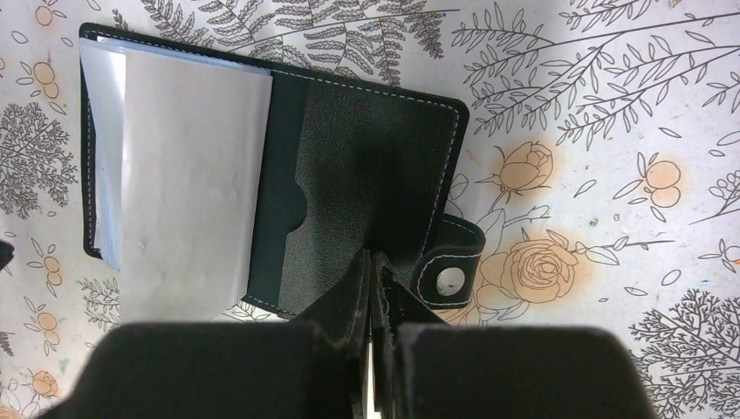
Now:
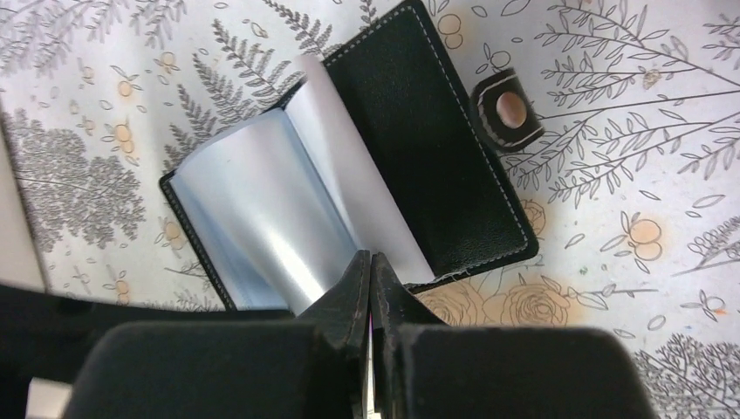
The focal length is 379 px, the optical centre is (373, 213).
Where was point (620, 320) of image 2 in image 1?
[632, 277]
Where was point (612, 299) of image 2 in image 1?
[624, 253]
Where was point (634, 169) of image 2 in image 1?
[654, 103]
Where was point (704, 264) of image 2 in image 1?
[726, 210]
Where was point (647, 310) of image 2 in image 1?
[661, 264]
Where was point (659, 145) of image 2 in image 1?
[683, 73]
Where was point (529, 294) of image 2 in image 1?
[532, 251]
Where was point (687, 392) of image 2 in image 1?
[700, 352]
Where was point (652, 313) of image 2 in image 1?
[667, 267]
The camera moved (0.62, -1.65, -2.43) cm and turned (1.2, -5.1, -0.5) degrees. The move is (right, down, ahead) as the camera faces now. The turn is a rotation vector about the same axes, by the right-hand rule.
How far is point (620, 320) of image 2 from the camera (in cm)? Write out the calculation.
Match in image 1: (632, 277)
Lens distortion: small
Corrected for the turn = (632, 277) rotated by (-1.2, 5.1, 0.5) degrees = (685, 293)
Disparity in x = 685 - 620 = 65 px
Pixels from centre = 685 - 373 = 312 px
Depth = (focal length * move right - pixels from centre * move ahead) / disparity = (379 * 0.62 - 312 * (-2.43)) / 65 = (234.98 - (-758.16)) / 65 = 993.14 / 65 = 15.3 cm
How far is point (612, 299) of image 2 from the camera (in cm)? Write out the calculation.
Match in image 1: (624, 253)
Lens distortion: small
Corrected for the turn = (624, 253) rotated by (-1.2, 5.1, 0.5) degrees = (676, 267)
Disparity in x = 676 - 612 = 64 px
Pixels from centre = 676 - 373 = 303 px
Depth = (focal length * move right - pixels from centre * move ahead) / disparity = (379 * 0.62 - 303 * (-2.43)) / 64 = (234.98 - (-736.29)) / 64 = 971.27 / 64 = 15.2 cm
